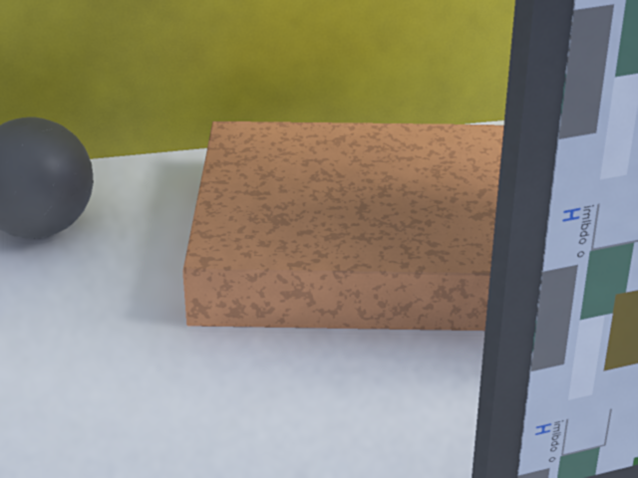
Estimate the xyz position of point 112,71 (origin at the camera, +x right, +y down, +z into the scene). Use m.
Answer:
(-0.104, -0.085, 0.640)

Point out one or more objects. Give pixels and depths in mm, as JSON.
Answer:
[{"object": "box", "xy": [344, 226], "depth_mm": 557}]

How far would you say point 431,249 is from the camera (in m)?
0.542

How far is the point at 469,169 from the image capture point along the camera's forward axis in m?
0.597

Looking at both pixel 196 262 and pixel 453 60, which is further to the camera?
pixel 453 60

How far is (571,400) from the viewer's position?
1.043 ft

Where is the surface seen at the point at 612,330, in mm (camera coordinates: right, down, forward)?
(71, 22, 309)

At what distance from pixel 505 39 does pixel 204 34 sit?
0.160m

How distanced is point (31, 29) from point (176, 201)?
0.110m

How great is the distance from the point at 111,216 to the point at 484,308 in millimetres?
195

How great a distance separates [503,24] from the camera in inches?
26.23

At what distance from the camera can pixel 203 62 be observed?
2.120 ft

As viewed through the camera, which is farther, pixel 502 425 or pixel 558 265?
pixel 502 425

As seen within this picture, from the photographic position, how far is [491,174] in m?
0.593

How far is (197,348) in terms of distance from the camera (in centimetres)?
53.5

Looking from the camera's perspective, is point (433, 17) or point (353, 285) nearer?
point (353, 285)

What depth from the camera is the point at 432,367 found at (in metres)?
0.524

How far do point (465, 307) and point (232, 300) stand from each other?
98 mm
